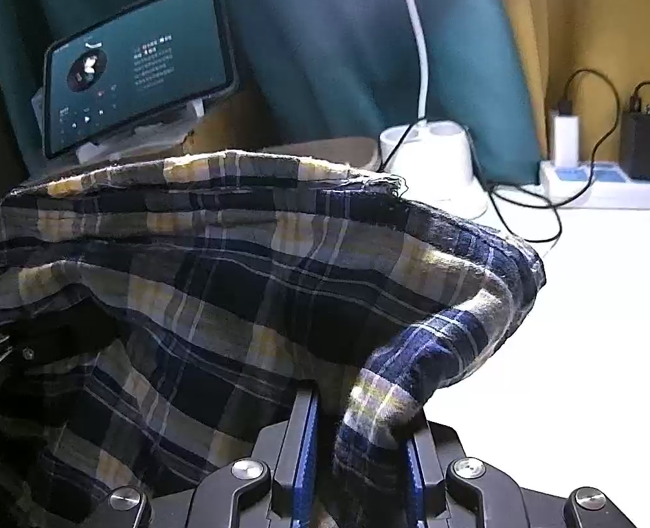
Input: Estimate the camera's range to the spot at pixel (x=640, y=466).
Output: 0.138 m.
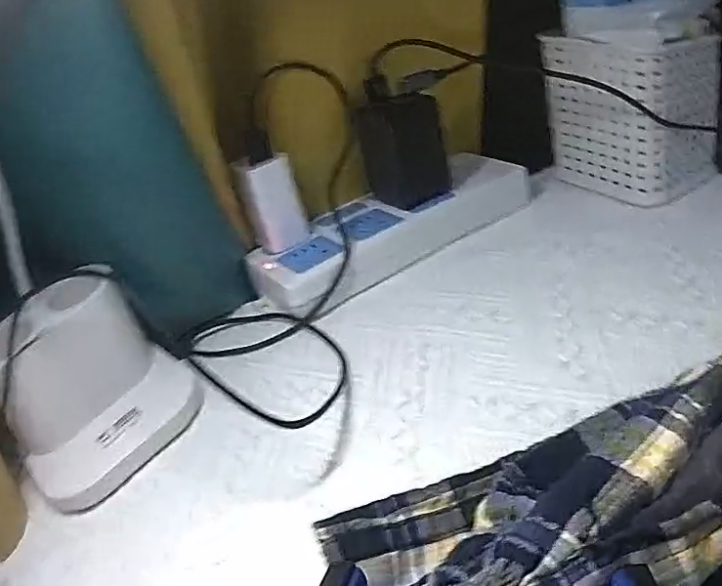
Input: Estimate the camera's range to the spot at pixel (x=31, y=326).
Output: 0.284 m.
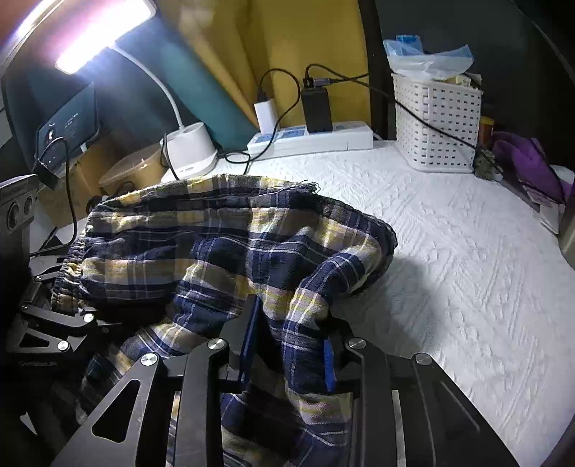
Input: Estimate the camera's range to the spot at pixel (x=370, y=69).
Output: 0.222 m.
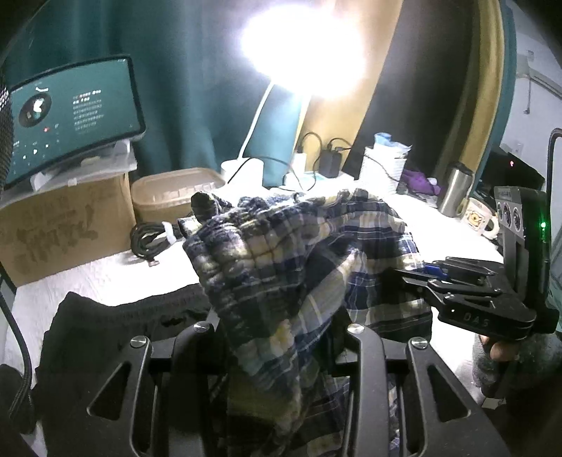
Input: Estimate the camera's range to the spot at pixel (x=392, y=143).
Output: 0.474 m.
